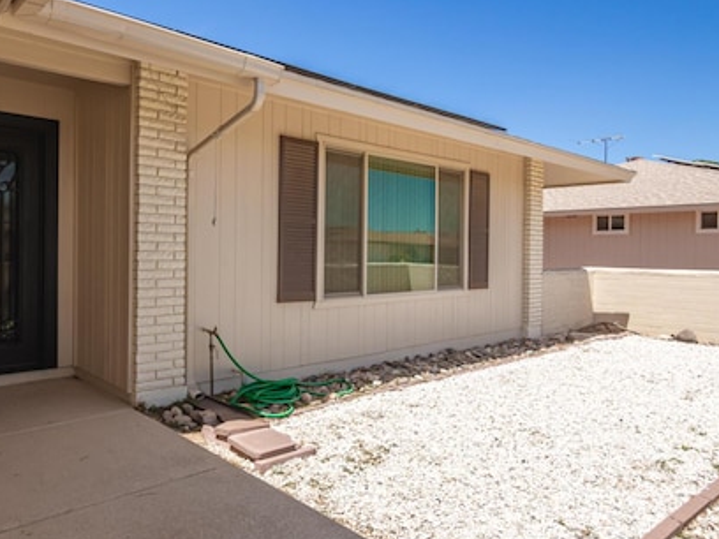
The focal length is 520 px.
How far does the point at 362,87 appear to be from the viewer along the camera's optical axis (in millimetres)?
5359

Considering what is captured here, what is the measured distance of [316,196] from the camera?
197 inches

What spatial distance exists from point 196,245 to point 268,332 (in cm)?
107

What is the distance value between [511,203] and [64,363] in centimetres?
602

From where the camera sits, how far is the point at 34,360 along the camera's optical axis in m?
4.10

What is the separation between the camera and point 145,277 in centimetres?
365

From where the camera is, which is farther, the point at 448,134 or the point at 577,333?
the point at 577,333

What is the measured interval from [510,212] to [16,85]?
242 inches

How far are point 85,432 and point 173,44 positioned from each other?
8.28 feet

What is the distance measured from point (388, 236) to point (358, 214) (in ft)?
1.72

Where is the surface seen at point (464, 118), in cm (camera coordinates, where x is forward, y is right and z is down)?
(670, 127, -188)

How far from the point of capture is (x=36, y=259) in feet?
13.3

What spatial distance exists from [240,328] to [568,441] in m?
2.62

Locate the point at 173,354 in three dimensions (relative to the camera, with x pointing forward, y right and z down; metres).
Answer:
(3.86, -1.42, 0.65)

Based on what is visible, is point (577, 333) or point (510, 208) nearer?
point (510, 208)

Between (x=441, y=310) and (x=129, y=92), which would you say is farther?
(x=441, y=310)

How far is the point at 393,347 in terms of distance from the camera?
5.95 metres

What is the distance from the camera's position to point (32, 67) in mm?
3314

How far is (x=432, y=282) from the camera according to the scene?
6467 millimetres

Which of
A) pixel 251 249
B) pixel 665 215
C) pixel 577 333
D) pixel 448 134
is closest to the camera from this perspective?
pixel 251 249

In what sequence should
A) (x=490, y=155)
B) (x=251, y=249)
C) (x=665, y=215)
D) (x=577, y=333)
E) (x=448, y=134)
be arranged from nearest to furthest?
(x=251, y=249)
(x=448, y=134)
(x=490, y=155)
(x=577, y=333)
(x=665, y=215)

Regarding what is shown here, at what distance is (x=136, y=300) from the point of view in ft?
11.9

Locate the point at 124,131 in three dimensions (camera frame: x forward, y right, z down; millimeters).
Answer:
(3711, -1752, -1029)
